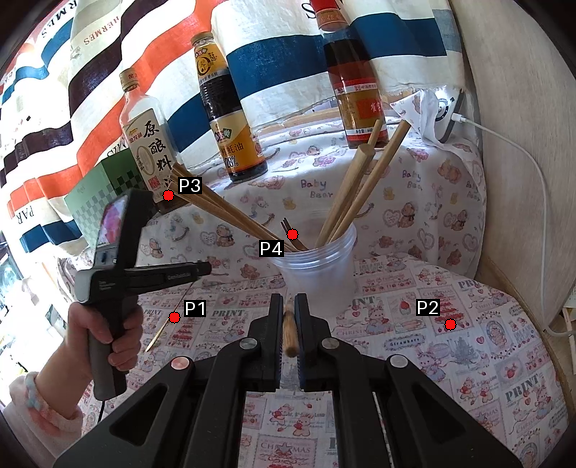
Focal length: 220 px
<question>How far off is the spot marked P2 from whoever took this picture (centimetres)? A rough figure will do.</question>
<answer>18 centimetres</answer>
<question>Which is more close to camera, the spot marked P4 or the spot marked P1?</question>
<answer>the spot marked P4</answer>
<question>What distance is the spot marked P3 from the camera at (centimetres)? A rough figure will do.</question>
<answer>30 centimetres</answer>
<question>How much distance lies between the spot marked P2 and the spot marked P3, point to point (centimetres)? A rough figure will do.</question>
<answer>41 centimetres</answer>
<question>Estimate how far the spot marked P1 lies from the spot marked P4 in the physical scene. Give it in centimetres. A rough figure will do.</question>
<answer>25 centimetres</answer>
